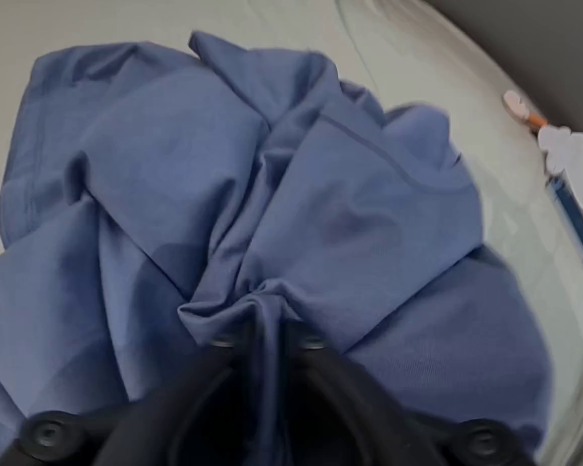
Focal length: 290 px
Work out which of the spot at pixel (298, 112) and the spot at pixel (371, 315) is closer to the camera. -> the spot at pixel (371, 315)
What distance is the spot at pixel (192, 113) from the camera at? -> roughly 12.7 centimetres
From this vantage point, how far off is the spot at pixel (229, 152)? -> roughly 12.6 centimetres
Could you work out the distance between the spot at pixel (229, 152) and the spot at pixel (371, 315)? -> roughly 9.6 centimetres
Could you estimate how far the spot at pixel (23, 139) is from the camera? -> roughly 12.9 centimetres
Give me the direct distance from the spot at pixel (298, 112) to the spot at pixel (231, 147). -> roughly 4.8 centimetres
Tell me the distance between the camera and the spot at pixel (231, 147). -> roughly 12.8 centimetres
